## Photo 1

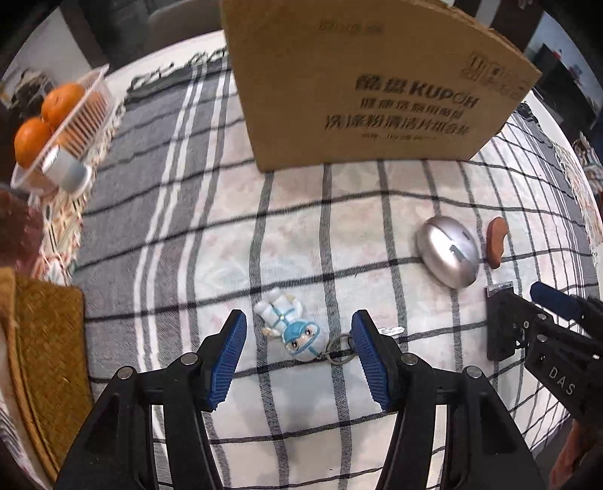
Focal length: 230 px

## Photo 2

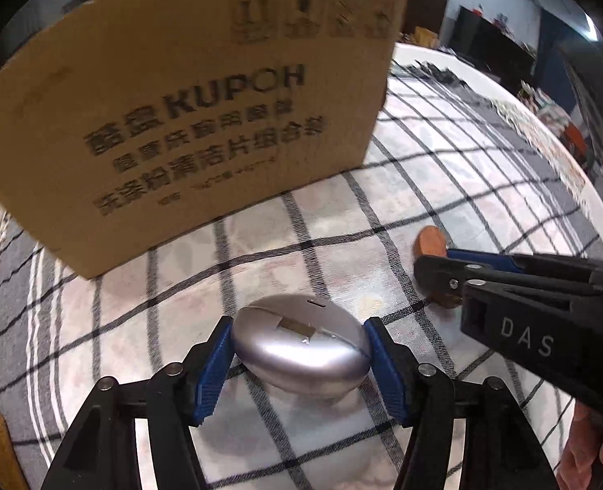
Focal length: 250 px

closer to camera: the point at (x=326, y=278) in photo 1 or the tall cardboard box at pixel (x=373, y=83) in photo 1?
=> tall cardboard box at pixel (x=373, y=83) in photo 1
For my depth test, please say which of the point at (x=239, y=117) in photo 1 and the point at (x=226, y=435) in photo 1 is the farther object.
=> point at (x=239, y=117) in photo 1
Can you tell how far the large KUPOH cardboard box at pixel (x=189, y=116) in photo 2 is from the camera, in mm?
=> 91
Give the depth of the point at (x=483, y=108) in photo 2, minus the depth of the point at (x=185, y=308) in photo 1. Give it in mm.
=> 152
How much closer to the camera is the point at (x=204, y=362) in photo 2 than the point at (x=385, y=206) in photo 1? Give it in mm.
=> 102
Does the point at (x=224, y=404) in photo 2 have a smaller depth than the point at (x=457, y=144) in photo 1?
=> Yes
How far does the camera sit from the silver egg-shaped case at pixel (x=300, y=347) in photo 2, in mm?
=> 87
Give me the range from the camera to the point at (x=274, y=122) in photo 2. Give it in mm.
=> 118
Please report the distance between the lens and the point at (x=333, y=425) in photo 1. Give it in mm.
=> 138
